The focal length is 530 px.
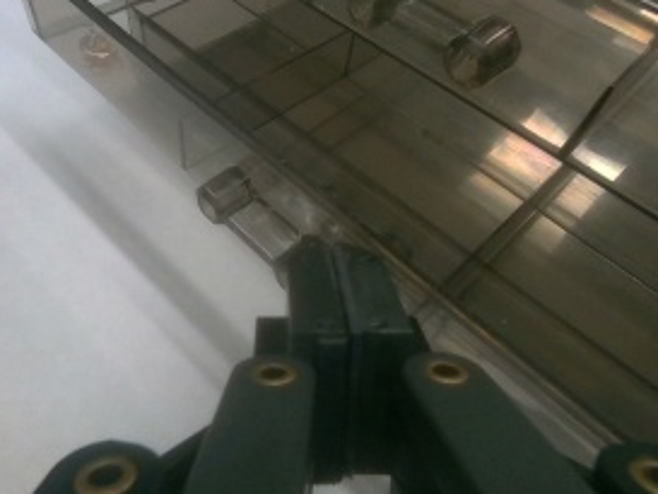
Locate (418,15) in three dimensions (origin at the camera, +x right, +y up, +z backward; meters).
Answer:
(0.018, 0.047, -0.109)

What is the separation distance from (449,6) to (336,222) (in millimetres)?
50

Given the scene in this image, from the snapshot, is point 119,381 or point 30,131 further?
point 30,131

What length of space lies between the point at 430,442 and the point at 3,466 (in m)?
0.120

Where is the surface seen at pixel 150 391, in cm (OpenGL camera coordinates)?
(-5.1, -4.1, -14.4)

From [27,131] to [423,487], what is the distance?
19.3 cm

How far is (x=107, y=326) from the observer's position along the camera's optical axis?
0.501 feet

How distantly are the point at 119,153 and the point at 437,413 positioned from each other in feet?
0.550

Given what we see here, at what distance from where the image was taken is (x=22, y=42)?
22.0 cm

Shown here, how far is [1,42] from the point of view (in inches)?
8.57

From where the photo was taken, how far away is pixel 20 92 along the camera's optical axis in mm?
202

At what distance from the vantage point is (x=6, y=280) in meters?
0.156

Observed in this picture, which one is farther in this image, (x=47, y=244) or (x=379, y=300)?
(x=47, y=244)

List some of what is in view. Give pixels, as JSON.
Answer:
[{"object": "clear knob", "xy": [237, 206]}]

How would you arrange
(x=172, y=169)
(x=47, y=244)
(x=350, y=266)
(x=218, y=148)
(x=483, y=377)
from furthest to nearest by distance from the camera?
(x=172, y=169)
(x=47, y=244)
(x=218, y=148)
(x=350, y=266)
(x=483, y=377)

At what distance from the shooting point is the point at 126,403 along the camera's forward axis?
141 millimetres

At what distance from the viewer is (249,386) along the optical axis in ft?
0.220

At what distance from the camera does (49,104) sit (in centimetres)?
20.1
